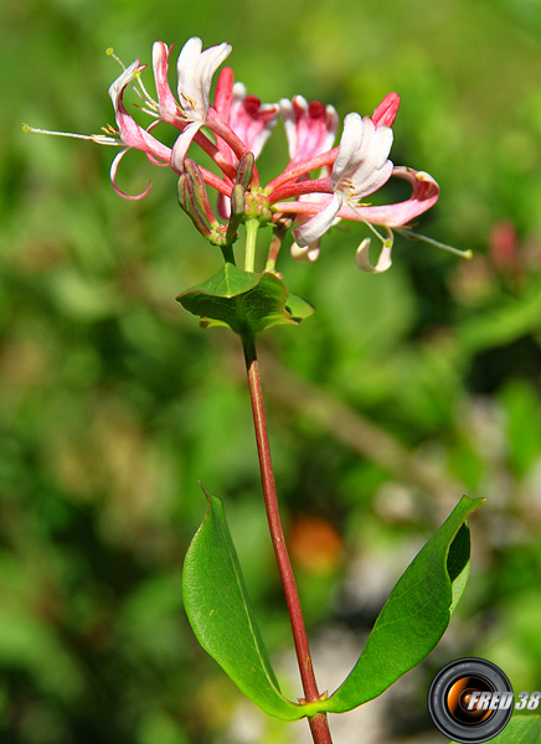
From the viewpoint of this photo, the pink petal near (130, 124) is 252 mm away.
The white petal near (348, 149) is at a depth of 237 mm.
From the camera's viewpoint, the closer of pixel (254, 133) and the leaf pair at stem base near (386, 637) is the leaf pair at stem base near (386, 637).
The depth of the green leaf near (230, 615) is 242 mm.
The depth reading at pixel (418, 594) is 232 mm.
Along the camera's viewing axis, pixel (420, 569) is 232 mm out.
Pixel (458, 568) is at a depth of 244 mm.
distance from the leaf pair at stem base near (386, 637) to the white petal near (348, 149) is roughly 94 mm
